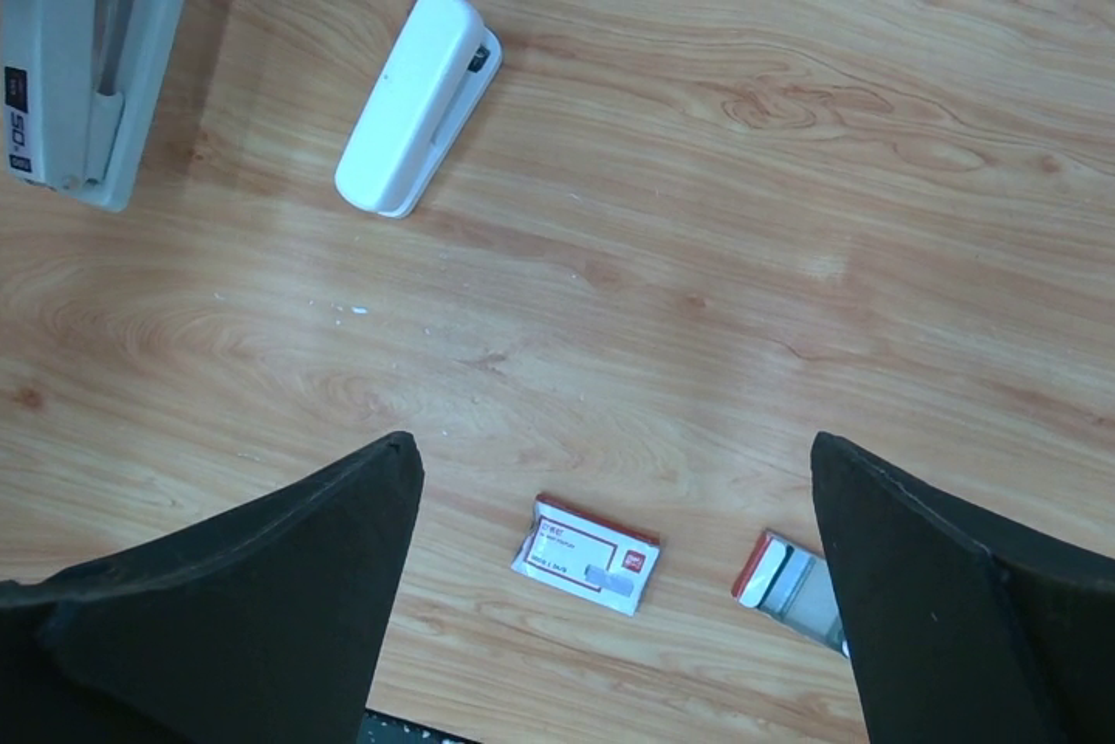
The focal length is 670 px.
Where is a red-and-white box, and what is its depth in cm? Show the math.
Position in the image: (587, 557)
Edges: (528, 532), (647, 578)
Apparent size = √((647 − 528)² + (578 − 532)²) = 128 px
Physical size ≈ 6.4 cm
Depth = focal length × physical size / apparent size = 670 × 6.4 / 128 = 33.5 cm
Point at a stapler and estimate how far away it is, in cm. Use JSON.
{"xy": [87, 47], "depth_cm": 27.4}
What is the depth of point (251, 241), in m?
0.353
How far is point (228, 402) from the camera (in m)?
0.359
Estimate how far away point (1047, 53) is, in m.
0.317
